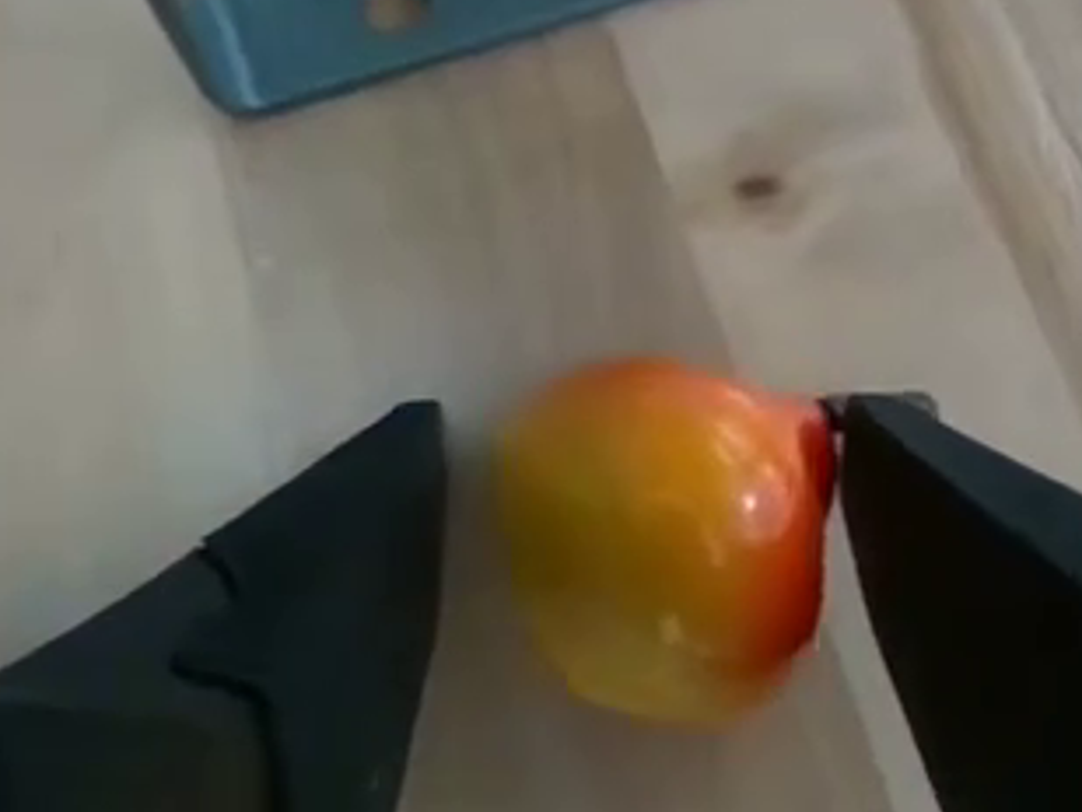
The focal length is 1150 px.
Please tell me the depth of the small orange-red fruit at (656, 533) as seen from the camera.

0.094 meters

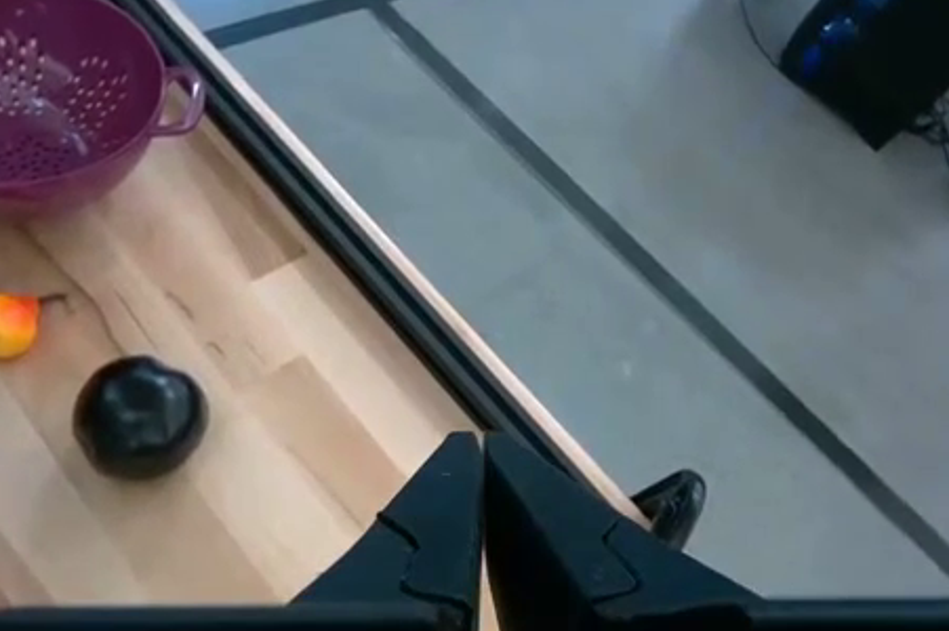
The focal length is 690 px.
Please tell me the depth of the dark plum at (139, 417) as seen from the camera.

0.300 meters

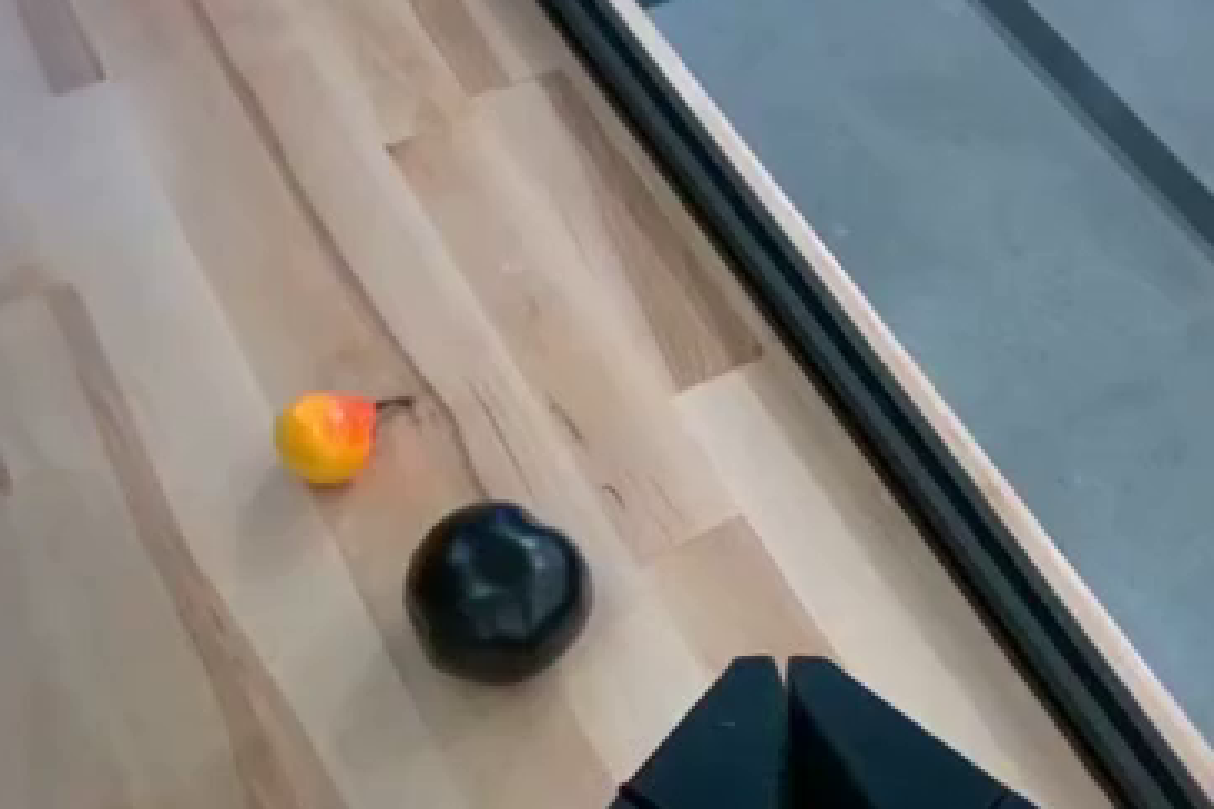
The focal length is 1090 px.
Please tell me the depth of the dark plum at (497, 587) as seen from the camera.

0.328 meters

